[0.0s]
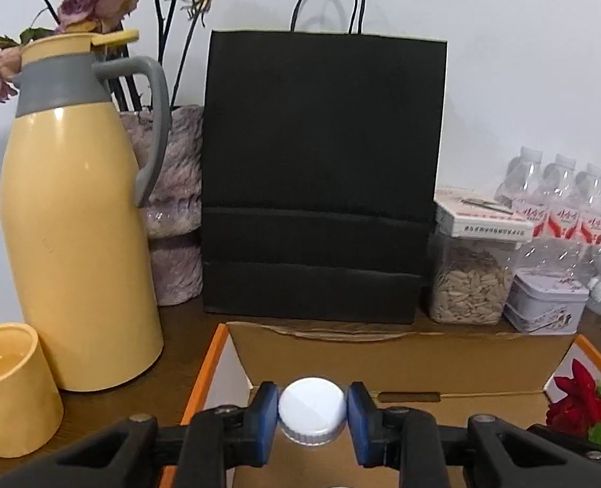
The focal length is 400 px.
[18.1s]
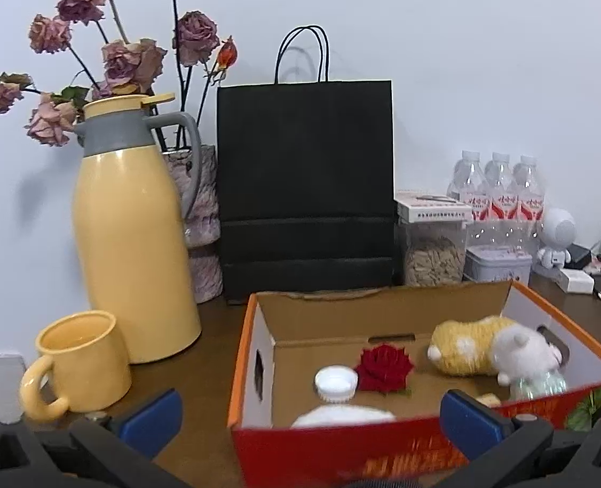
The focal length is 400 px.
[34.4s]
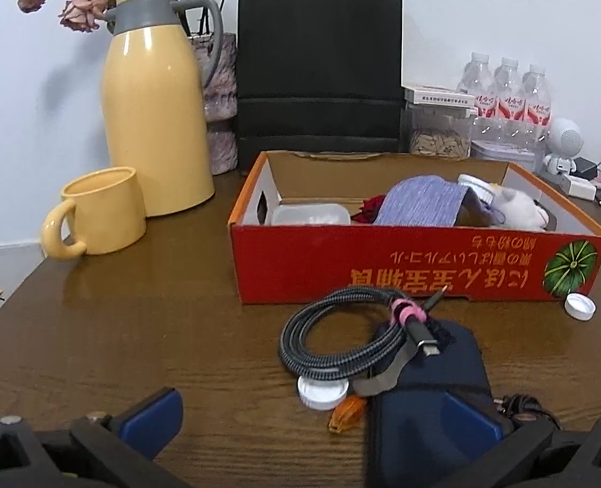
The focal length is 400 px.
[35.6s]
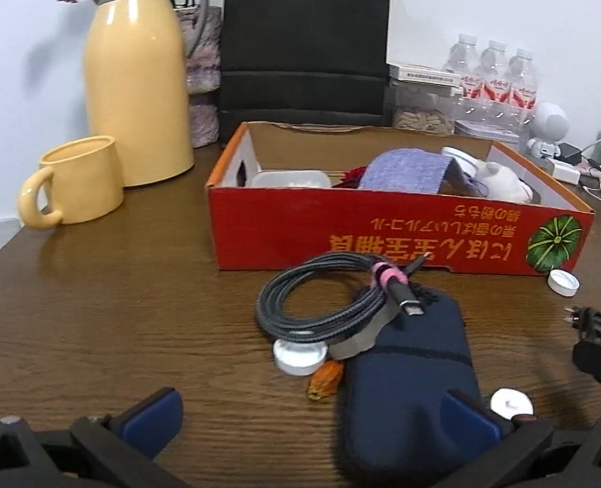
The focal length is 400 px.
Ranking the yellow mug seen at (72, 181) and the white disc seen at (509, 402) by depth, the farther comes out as the yellow mug.
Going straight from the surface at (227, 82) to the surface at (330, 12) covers 8 in.
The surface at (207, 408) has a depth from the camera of 8 in.
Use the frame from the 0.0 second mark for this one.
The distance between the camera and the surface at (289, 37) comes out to 15 in.
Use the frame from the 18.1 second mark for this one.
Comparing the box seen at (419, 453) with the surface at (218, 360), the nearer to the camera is the box seen at (419, 453).
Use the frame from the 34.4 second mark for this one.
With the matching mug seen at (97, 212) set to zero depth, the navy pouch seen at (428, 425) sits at -9 in.
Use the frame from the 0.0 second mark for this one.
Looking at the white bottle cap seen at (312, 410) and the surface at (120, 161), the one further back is the surface at (120, 161).
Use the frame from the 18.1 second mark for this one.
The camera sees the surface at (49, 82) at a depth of 24 in.
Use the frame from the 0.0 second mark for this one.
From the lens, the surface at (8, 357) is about 11 in away.
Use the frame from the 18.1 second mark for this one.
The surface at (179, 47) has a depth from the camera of 17 in.
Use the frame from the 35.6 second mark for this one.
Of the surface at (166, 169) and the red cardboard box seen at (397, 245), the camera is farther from the surface at (166, 169).
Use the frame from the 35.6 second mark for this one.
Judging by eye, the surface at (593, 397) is 8 in from the camera.
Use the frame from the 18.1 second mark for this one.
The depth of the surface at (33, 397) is 11 in.
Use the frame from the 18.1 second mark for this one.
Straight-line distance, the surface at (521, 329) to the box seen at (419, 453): 7 in.
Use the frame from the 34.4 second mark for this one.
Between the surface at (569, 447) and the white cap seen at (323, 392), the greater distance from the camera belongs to the white cap seen at (323, 392).
